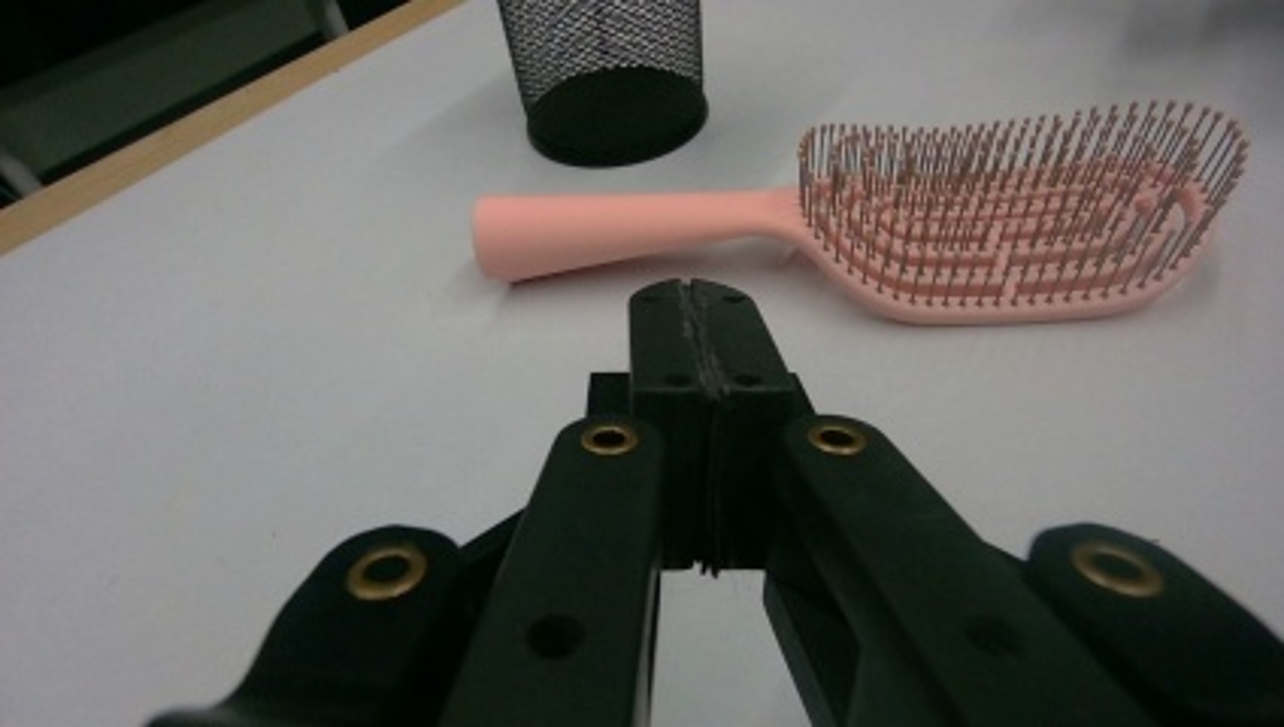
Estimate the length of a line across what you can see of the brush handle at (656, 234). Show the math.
Actual size ≈ 10.4 cm
Edges: (473, 240), (794, 230)
Apparent size = √((794 − 473)² + (240 − 230)²) = 321 px
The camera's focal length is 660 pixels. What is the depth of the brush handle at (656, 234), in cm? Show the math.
Depth = focal length × actual size ÷ apparent size = 660 × 10.4 ÷ 321 = 21.4 cm
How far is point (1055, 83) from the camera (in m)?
0.29
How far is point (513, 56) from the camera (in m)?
0.27
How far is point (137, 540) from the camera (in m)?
0.18
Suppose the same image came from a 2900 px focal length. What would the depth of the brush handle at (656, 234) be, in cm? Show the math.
Depth = focal length × actual size ÷ apparent size = 2900 × 10.4 ÷ 321 = 94.0 cm
